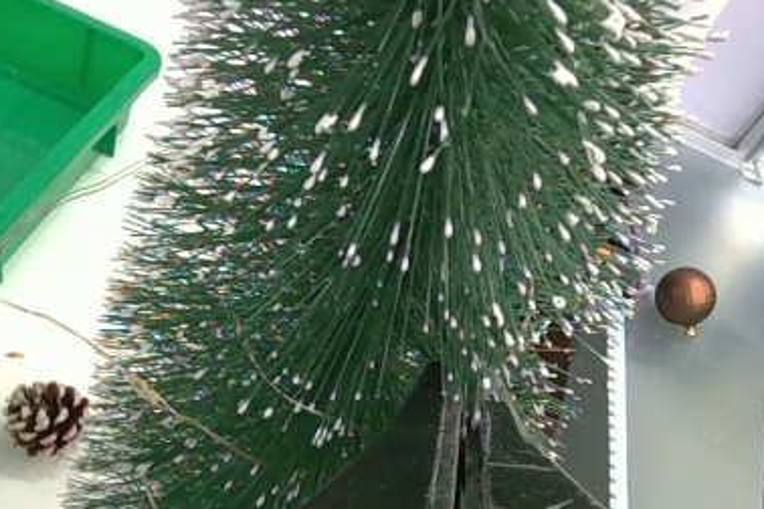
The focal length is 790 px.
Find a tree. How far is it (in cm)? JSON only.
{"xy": [401, 176], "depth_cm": 11.9}
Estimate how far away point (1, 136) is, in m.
0.49
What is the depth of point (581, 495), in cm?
8.8
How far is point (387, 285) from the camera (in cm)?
12.6
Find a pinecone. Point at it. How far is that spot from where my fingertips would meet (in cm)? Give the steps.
Where the fingertips would meet: pixel (459, 390), depth ≈ 14.9 cm
Pinecone: pixel (43, 413), depth ≈ 36.9 cm
Ahead = object depth - fingertip depth = 36.9 - 14.9 = 22.0 cm
Right of the fingertips ≈ -19.4 cm
Down from the fingertips ≈ 4.0 cm
Total distance = √(ahead² + right² + down²) = √(22.0² + (-19.4)² + 4.0²) = 29.6 cm
